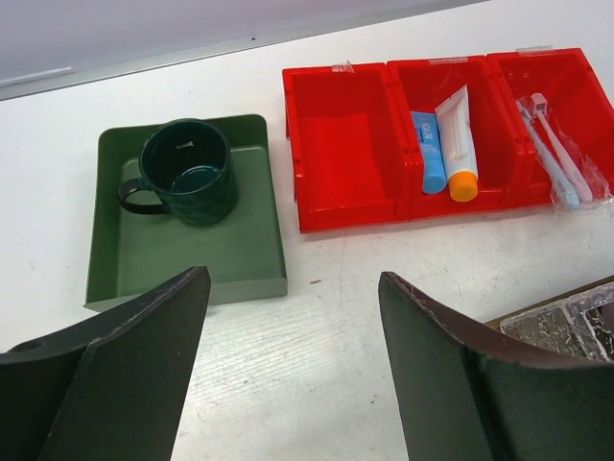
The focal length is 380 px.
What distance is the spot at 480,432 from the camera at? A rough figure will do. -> Its depth is about 6 cm.
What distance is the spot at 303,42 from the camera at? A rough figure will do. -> Its depth is about 55 cm.
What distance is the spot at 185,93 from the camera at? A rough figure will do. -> Its depth is about 50 cm.
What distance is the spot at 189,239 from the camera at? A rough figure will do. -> Its depth is about 42 cm.
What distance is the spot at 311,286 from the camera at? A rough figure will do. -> Its depth is about 41 cm.
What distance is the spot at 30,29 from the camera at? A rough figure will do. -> Its depth is about 48 cm.
